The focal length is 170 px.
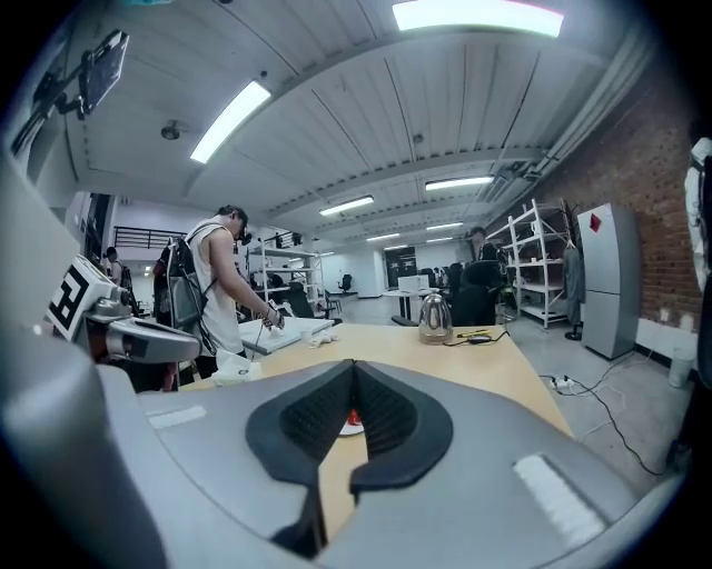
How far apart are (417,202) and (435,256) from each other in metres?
1.77

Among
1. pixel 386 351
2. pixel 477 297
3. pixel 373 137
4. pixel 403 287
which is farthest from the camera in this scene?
pixel 403 287

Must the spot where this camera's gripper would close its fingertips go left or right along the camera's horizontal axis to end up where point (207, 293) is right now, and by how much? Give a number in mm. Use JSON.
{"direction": "left", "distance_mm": 694}

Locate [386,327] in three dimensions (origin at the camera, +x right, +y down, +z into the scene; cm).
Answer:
(18.4, 29.3, 99.8)

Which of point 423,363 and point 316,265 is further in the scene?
point 316,265

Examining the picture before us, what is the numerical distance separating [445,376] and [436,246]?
5.17 m

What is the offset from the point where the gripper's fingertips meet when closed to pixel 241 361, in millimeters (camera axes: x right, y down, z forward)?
(-318, 181, 289)

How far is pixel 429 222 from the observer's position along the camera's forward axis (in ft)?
15.30

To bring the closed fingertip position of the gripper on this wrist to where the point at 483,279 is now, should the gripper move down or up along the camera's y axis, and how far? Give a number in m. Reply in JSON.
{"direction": "up", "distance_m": 0.053}

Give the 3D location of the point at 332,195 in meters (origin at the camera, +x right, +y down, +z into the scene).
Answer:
(-0.454, -1.575, 2.922)

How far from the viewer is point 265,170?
2.19 metres

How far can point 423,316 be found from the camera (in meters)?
0.70

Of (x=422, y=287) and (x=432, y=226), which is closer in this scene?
(x=422, y=287)

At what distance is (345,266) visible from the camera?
5.42 metres

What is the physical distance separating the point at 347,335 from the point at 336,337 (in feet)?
0.25

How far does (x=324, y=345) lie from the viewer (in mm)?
796

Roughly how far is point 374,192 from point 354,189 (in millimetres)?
739

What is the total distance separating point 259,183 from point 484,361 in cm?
355.3

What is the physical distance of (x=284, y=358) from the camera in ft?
2.15

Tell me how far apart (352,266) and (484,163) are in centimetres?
428.4

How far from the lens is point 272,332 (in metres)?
1.03

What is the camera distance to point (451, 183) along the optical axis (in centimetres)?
237.9

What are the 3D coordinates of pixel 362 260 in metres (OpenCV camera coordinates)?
(0.175, -0.593, 5.221)

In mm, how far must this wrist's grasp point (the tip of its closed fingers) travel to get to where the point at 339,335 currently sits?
874

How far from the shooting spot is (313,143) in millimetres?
1836

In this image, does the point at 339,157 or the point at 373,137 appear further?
the point at 339,157

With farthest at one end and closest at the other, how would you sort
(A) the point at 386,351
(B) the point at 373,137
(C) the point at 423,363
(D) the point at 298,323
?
(B) the point at 373,137 > (D) the point at 298,323 > (A) the point at 386,351 > (C) the point at 423,363
